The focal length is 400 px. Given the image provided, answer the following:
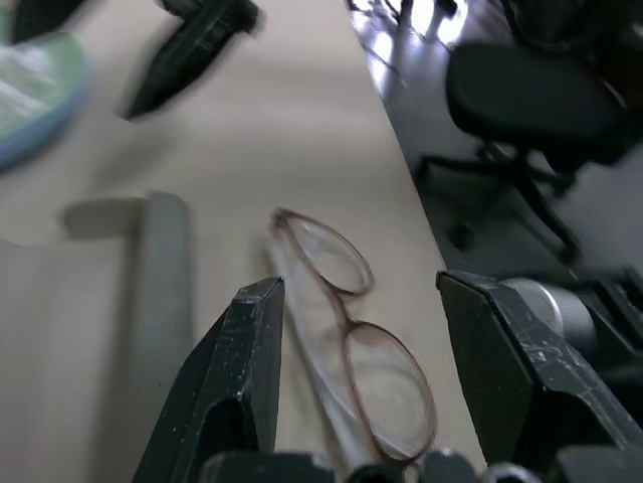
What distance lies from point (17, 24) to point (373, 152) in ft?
0.66

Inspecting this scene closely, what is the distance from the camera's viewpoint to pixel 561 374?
0.06 metres

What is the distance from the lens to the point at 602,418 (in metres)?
0.06

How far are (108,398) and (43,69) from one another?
0.692ft

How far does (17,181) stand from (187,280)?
0.12m

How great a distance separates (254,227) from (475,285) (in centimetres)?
14.7

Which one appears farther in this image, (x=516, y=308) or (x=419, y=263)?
(x=419, y=263)

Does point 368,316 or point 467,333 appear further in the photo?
point 368,316

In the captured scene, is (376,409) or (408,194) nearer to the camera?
(376,409)

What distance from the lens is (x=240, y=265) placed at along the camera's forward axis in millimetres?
197

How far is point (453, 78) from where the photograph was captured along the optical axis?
3.144ft

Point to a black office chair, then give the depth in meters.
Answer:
(522, 102), 0.922 meters

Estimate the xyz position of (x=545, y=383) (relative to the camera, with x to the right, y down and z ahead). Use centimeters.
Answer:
(3.4, 2.2, 6.1)

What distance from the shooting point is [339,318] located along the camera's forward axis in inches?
7.26

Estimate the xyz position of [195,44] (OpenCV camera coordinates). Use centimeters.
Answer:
(-5.6, -8.8, 17.2)

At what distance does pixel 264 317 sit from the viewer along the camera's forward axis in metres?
0.08

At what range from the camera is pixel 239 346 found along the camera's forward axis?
0.227ft

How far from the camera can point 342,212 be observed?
22.9 centimetres

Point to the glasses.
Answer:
(352, 331)
